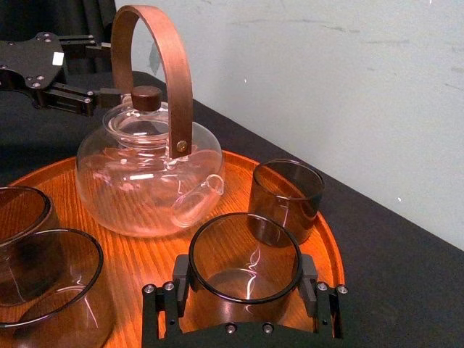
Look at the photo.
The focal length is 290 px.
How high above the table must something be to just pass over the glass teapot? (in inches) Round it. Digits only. 7
